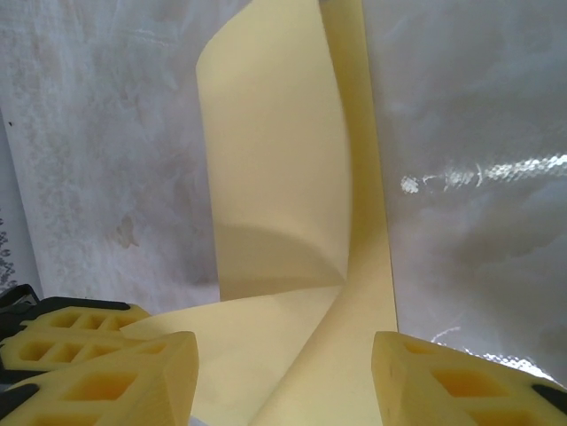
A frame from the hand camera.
Relative to the gripper, how far over to the left or right is the paper near <276, 138>?
Answer: 0.3cm to the left
wrist cam says up or down from the gripper's centerline for the paper near <276, 138>?
Answer: up
Going 10cm along the direction the fingers point: short of the paper near <276, 138> still? Yes or no?
Answer: no
